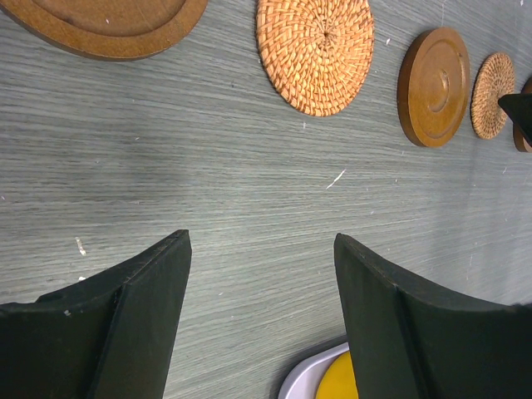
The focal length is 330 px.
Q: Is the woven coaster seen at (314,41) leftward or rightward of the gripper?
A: Right.
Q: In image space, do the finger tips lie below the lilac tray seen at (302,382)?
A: No.
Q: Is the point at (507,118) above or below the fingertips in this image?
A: Above.
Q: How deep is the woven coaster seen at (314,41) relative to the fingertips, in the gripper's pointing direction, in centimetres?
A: 14.0 centimetres.
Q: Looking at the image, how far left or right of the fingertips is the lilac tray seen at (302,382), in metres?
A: 0.034 metres to the right.
